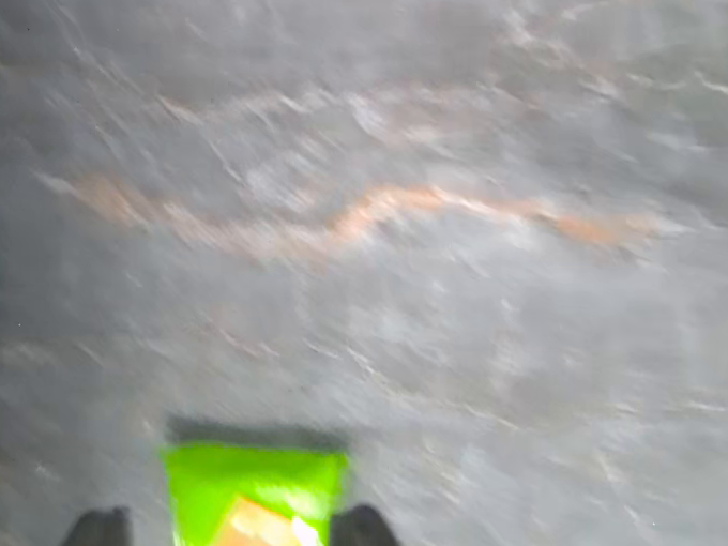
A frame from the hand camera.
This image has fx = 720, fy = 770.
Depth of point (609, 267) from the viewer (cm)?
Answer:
approx. 21.6 cm
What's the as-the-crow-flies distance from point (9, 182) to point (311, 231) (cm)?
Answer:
approx. 9.7 cm
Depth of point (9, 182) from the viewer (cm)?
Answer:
approx. 21.0 cm
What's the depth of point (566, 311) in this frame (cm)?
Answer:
approx. 21.7 cm
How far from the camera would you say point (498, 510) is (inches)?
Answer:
approx. 8.7 in
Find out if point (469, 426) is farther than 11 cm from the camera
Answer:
yes
